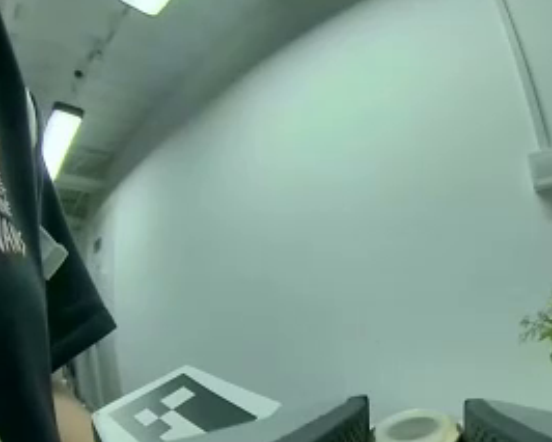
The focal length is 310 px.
Question: Camera distance of the surface at (241, 81)?
Answer: 156 centimetres

Question: What distance is the surface at (235, 231) from the camera at?
Answer: 142 centimetres

Question: The surface at (218, 304) closer than 70 centimetres to the lens? Write 1 for yes and 0 for no.
Answer: 0

